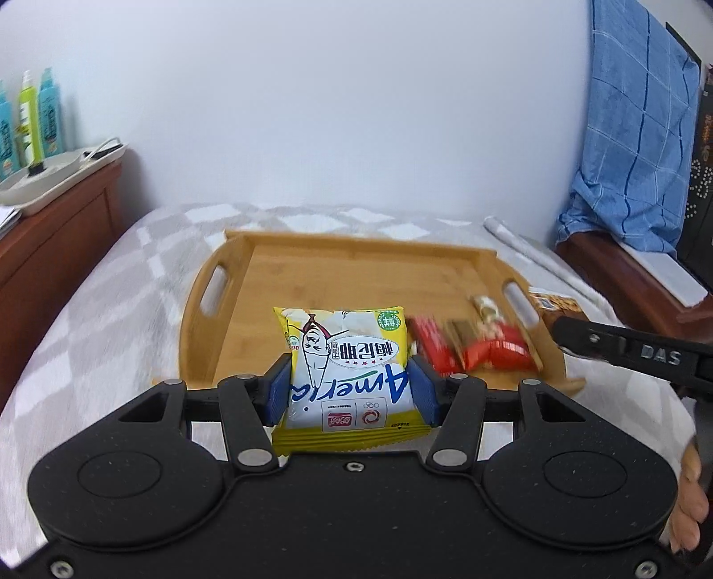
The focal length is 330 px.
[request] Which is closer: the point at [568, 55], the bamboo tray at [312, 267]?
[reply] bamboo tray at [312, 267]
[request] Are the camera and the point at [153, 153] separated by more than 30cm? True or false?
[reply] true
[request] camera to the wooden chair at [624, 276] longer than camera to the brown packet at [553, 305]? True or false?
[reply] true
